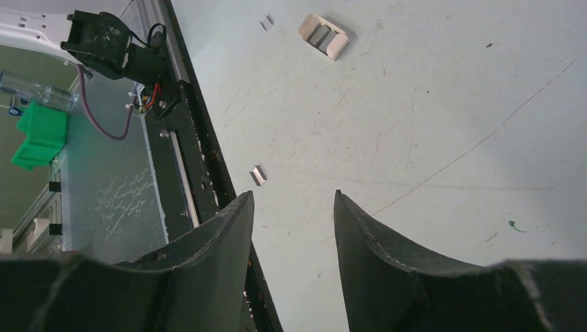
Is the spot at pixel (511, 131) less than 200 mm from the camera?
Nope.
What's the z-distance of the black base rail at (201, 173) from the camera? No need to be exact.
Roughly 46 cm.
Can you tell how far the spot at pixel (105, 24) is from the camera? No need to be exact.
Roughly 46 cm.
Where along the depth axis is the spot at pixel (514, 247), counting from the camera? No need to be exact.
Roughly 23 cm.
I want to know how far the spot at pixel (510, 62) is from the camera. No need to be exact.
Roughly 25 cm.
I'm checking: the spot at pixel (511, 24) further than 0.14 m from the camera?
Yep.
